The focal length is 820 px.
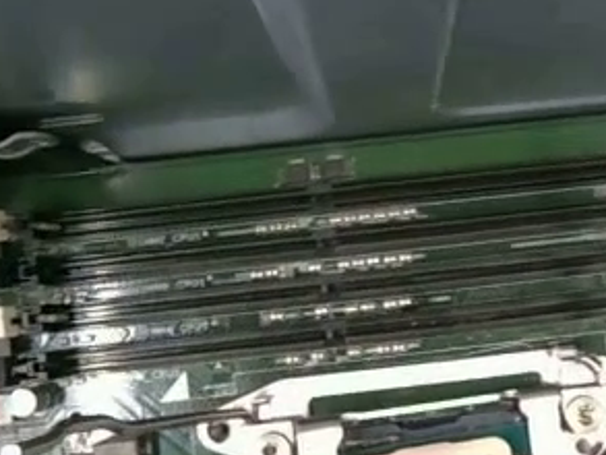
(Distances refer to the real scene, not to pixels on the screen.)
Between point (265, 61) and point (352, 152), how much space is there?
5.1 cm

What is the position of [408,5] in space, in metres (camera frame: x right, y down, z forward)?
(0.015, -0.031, 0.116)

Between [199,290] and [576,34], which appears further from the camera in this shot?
[199,290]

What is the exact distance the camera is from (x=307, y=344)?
7.35 inches

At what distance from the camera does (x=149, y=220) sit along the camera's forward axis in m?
0.19

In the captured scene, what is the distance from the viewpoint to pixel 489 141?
185 millimetres

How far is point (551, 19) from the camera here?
0.410ft

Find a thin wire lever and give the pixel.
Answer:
[160,425]

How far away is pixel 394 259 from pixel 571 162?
46 mm

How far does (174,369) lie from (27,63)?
0.08m

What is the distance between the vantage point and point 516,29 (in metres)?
0.13

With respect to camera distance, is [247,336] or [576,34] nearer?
[576,34]

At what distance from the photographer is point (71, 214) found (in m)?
0.19

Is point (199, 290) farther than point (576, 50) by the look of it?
Yes

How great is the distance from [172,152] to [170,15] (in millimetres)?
77

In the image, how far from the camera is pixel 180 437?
0.620ft

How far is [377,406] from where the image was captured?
0.599 ft

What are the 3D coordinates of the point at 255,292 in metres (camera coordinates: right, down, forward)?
(-0.010, 0.015, 0.189)
